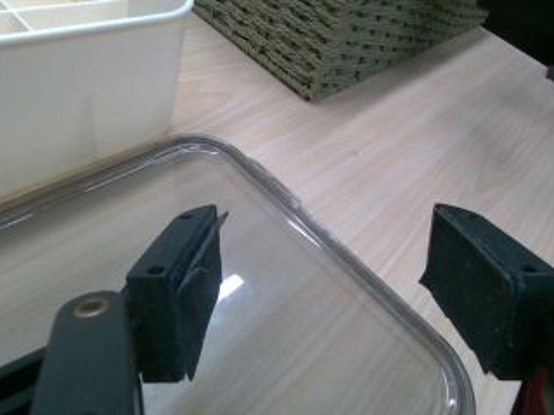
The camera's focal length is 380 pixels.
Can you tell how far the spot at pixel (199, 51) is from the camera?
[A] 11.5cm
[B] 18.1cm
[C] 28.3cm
[C] 28.3cm
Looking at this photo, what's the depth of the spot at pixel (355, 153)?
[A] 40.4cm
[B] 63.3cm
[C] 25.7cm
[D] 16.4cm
[C] 25.7cm
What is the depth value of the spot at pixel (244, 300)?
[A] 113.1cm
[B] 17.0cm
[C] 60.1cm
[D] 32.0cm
[B] 17.0cm
